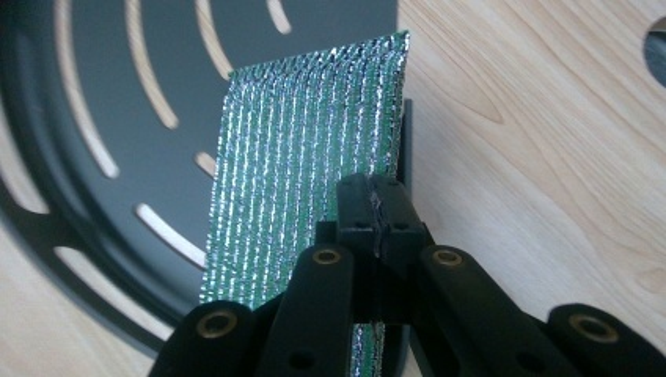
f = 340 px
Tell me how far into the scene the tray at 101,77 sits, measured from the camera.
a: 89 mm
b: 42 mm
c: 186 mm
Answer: c
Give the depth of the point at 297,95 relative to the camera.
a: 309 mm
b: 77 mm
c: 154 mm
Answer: c
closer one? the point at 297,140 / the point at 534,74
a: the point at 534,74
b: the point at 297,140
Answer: b
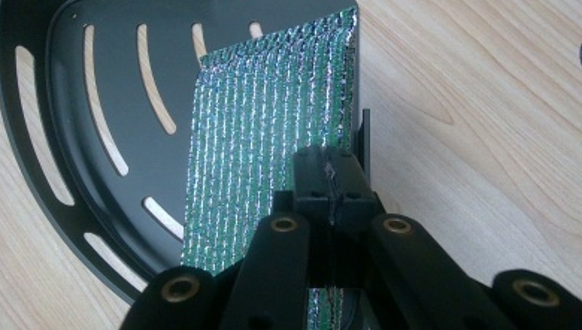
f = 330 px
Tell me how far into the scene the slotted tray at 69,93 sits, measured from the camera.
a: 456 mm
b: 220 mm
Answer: b
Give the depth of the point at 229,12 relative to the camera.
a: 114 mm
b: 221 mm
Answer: b
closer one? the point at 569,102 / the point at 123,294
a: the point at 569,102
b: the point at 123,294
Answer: b
